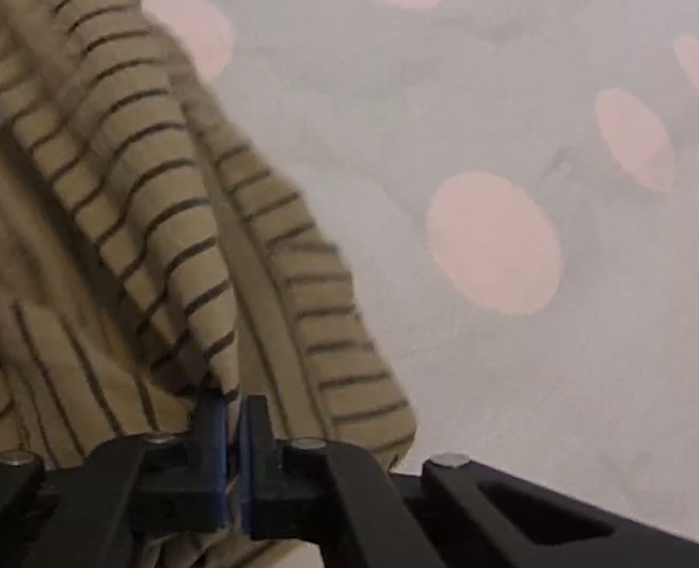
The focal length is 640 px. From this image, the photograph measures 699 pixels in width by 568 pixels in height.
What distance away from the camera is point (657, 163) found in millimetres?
362

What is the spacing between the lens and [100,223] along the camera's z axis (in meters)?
0.173

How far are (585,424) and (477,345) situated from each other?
0.063m

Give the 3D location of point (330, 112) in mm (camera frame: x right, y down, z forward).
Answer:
(-8, -78, 294)

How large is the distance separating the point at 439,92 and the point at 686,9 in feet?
1.003

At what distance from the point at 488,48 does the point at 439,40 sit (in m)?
0.032

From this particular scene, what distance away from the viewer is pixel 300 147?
28.1 cm

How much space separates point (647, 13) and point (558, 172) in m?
0.215

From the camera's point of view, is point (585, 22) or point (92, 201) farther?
point (585, 22)

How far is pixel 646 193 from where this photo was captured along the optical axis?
34.7 cm

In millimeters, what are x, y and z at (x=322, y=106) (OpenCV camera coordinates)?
(-11, -81, 294)

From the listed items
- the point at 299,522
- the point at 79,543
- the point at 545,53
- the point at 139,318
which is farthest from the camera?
the point at 545,53

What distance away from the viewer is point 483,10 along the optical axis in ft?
1.189

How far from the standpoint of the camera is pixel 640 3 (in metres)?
0.435

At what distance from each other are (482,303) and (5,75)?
0.684 ft

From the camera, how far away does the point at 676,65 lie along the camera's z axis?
16.43 inches

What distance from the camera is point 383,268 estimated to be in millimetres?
271

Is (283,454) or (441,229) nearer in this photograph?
(283,454)

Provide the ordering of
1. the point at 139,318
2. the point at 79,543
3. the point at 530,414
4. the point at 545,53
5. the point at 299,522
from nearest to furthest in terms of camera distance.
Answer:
the point at 79,543 < the point at 299,522 < the point at 139,318 < the point at 530,414 < the point at 545,53

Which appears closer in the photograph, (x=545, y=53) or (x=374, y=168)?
(x=374, y=168)

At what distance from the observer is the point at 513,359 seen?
0.275 m

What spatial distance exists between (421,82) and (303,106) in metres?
0.069

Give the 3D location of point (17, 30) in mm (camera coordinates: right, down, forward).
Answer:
(-111, -87, 191)
